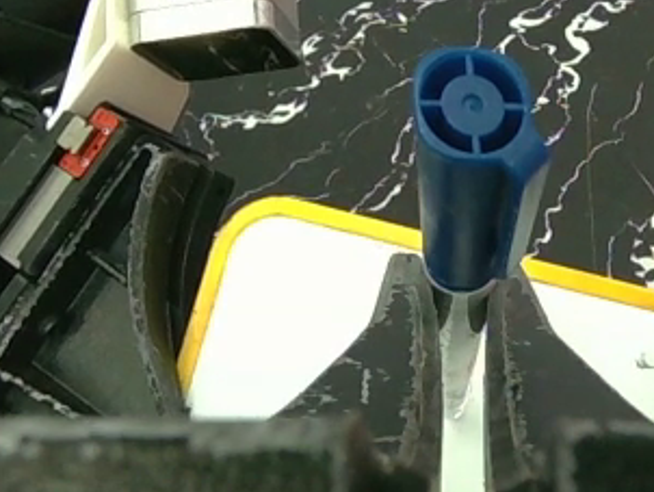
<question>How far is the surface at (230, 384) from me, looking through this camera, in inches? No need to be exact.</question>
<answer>I'd estimate 10 inches.</answer>
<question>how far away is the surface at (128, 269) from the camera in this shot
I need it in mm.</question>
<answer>I'd say 249 millimetres.</answer>
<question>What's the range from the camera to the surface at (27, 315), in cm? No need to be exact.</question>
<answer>Around 25 centimetres.</answer>
